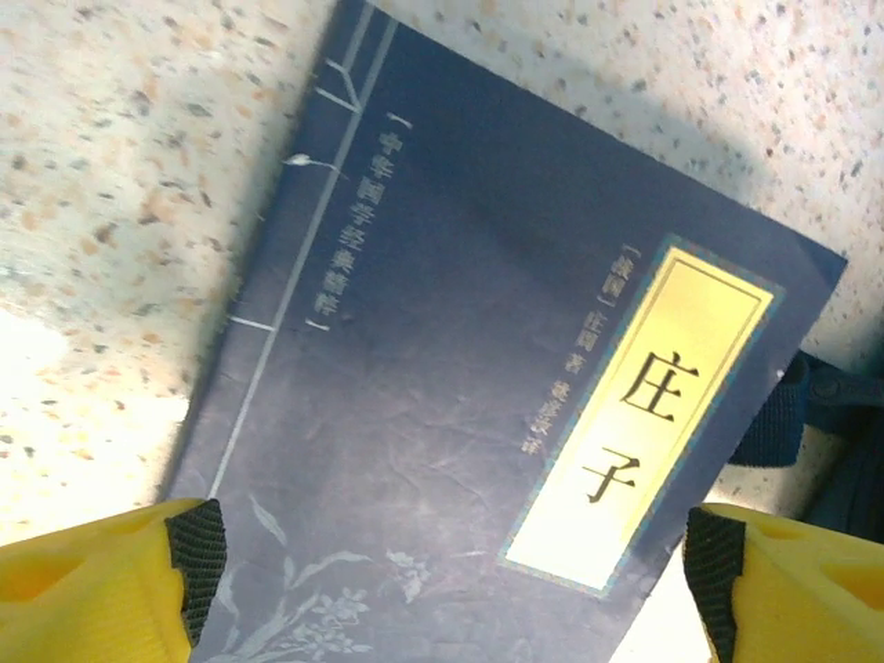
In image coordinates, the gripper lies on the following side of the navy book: left.
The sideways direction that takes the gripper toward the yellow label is right.
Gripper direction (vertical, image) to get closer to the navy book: up.
